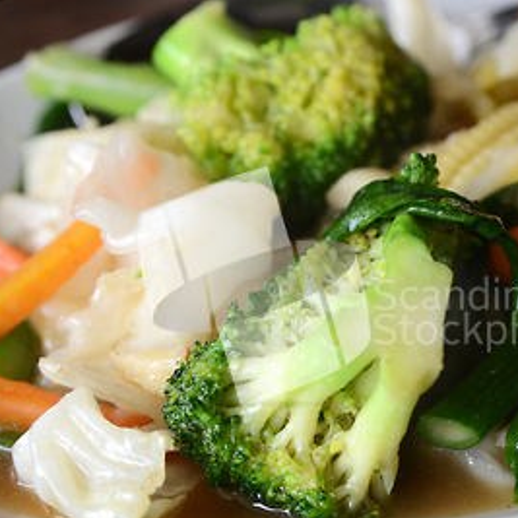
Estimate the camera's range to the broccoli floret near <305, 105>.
24.5 cm.
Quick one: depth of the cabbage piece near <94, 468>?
18.4 cm.
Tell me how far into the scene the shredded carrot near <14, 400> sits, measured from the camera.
20.7 cm.
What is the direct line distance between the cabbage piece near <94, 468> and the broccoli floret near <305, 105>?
10.4 cm.
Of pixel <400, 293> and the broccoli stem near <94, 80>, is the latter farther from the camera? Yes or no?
Yes.
